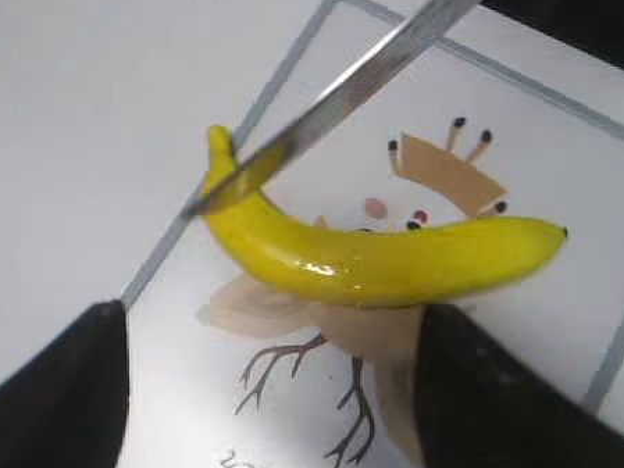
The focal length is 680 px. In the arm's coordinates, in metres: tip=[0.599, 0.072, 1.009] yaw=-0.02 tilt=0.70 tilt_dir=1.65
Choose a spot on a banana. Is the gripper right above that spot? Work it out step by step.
Banana: pixel (367, 270)
Going straight down, the gripper lands at: (301, 393)
Gap right in the picture: about 0.032 m
Gap up in the picture: about 0.054 m
Picture right, in the arm's axes = (cos(yaw), sin(yaw)) = (cos(-0.02), sin(-0.02)) = (1.000, -0.020)
Picture up, in the arm's axes = (-sin(yaw), cos(yaw)) = (0.020, 1.000)
Move = gap right * picture right + gap up * picture up = 0.032 * (1.000, -0.020) + 0.054 * (0.020, 1.000) = (0.033, 0.053) m
Target = tip + move = (0.599, 0.072) + (0.033, 0.053) = (0.632, 0.125) m
Length of the move = sqrt(0.033^2 + 0.053^2) = 0.062 m
Lined up (within 0.02 m)? 0.062 >= 0.02, so no
